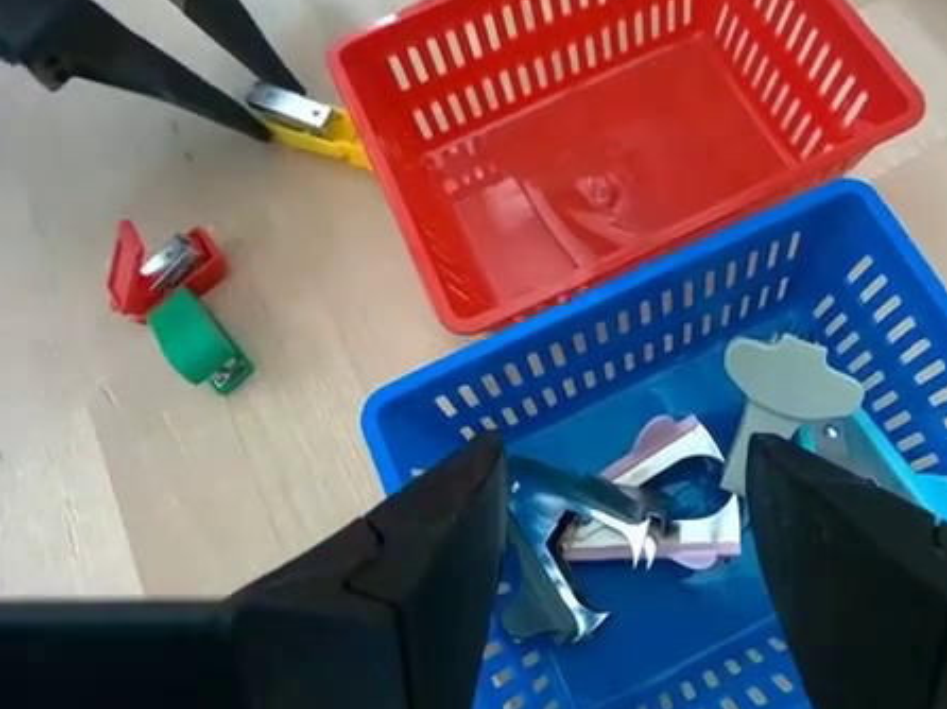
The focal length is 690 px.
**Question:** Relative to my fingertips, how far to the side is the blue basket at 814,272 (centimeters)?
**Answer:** 6.9 cm right to line up with the blue basket at 814,272.

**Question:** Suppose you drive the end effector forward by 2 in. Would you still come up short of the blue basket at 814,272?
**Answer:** Yes.

